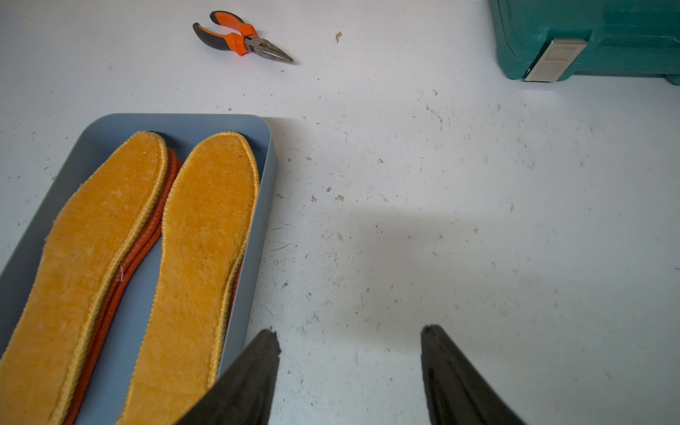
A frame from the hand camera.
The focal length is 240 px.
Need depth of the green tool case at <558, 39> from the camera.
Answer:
22.7 centimetres
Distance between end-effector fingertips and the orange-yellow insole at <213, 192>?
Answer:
17.2 centimetres
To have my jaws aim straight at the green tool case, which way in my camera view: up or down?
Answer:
up
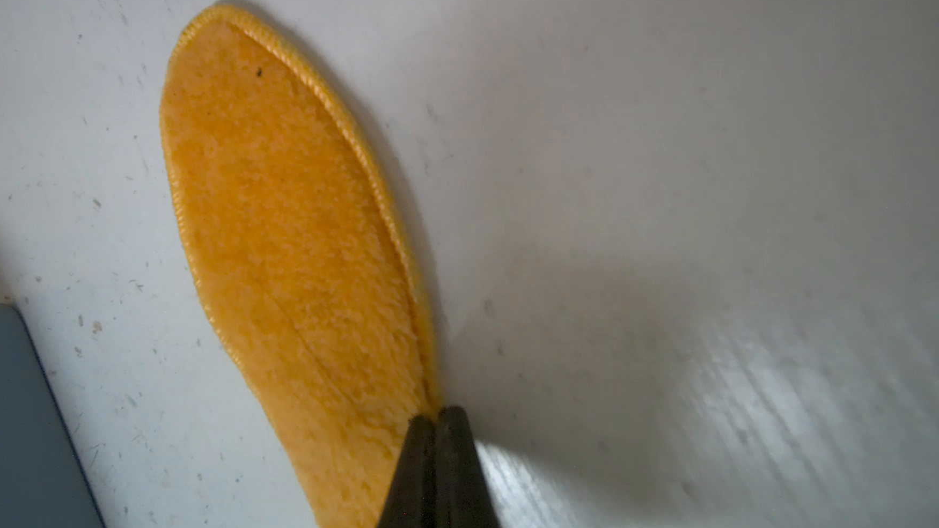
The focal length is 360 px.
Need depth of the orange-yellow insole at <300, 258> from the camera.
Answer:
10.1 centimetres
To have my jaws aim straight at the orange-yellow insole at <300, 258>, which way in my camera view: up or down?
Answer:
up
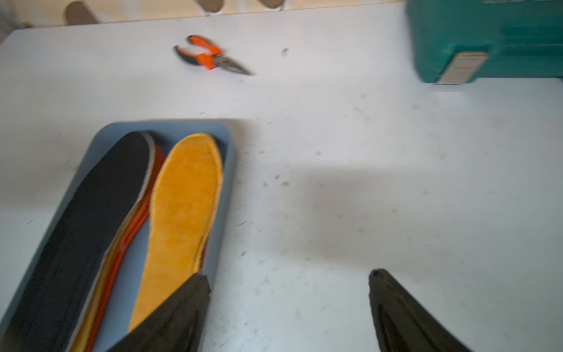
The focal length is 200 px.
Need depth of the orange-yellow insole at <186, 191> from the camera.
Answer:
21.3 centimetres
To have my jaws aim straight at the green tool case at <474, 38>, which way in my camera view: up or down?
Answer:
up
